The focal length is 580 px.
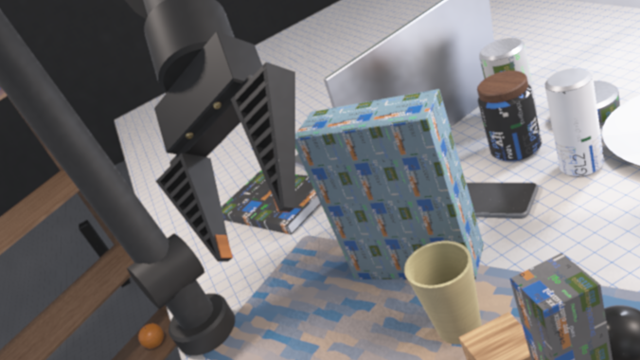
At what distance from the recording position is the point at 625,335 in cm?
49.4

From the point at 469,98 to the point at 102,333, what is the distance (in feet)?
6.796

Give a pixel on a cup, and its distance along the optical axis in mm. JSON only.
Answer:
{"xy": [450, 297], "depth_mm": 565}

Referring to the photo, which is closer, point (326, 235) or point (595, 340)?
point (595, 340)

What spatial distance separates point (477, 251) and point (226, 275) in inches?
14.99

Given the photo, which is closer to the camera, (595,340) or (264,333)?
(595,340)

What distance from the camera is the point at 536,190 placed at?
2.510 ft

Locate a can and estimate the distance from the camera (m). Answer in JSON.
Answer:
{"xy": [575, 121], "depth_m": 0.720}

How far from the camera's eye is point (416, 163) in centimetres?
60.7

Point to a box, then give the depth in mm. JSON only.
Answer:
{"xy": [389, 181], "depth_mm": 634}

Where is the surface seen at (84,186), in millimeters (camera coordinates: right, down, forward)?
(-273, 7, 659)

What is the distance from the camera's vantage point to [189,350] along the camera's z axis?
2.404ft

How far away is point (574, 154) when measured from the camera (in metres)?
0.747

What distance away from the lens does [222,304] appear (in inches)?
29.72

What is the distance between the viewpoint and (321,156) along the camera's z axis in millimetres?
647

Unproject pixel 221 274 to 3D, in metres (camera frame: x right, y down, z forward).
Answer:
(-0.153, 0.146, 0.880)

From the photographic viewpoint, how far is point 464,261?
0.597 metres

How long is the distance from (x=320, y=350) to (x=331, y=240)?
0.206 meters

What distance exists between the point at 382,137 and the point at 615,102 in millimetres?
425

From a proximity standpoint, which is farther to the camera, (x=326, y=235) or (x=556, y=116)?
(x=326, y=235)
